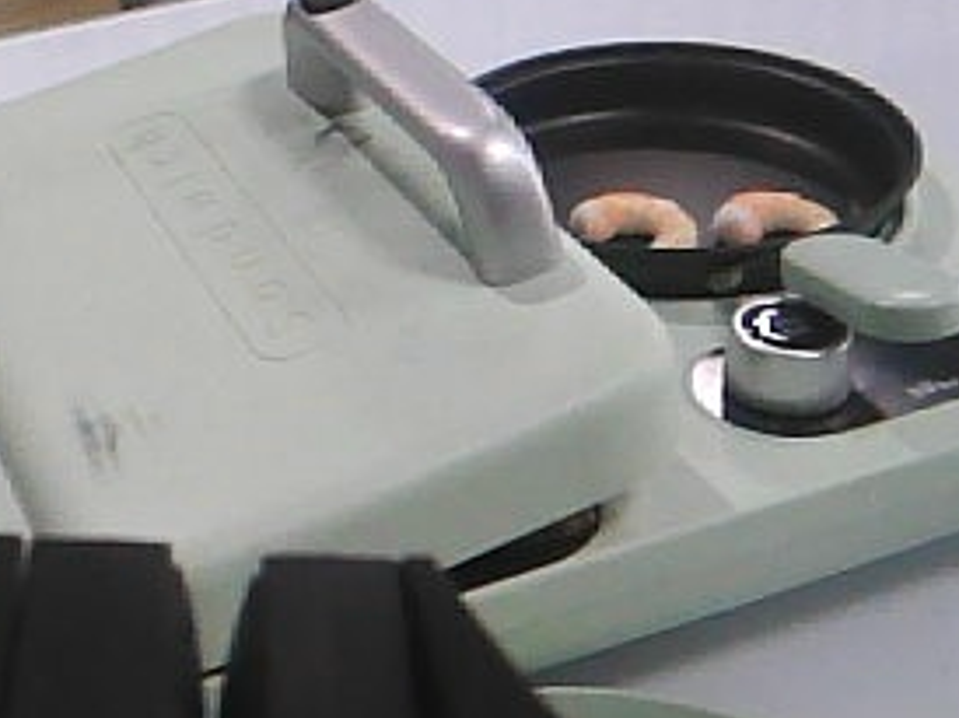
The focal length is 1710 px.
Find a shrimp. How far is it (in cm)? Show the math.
Location: (757, 215)
Edge pixels: (716, 224), (819, 203)
Size in the image = √((819 - 716)² + (224 - 203)²) = 105 px
Actual size ≈ 3.6 cm
Distance = focal length × actual size / size in the image = 1710 × 3.6 / 105 = 58.6 cm
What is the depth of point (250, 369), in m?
0.438
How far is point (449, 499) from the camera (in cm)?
40.7
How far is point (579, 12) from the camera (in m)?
0.907
